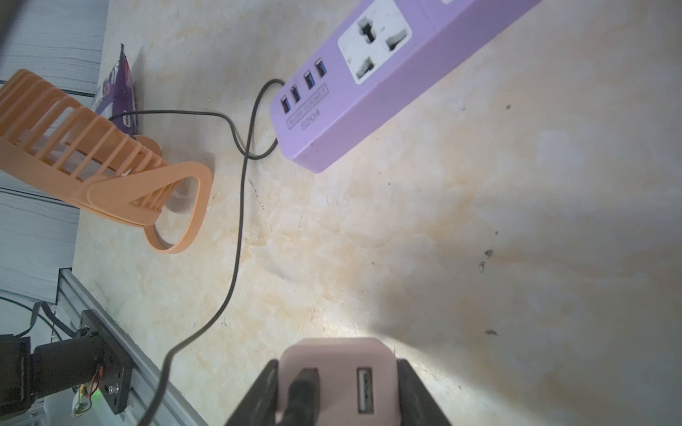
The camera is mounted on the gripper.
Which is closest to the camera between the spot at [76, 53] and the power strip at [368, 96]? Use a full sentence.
The spot at [76, 53] and the power strip at [368, 96] differ in depth, and the closer of them is the power strip at [368, 96].
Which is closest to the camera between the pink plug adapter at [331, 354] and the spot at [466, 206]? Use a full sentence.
The pink plug adapter at [331, 354] and the spot at [466, 206] differ in depth, and the closer of them is the pink plug adapter at [331, 354].
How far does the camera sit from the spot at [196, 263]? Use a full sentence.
The spot at [196, 263] lies at roughly 0.25 metres from the camera.
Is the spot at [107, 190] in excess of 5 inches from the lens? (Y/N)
Y.
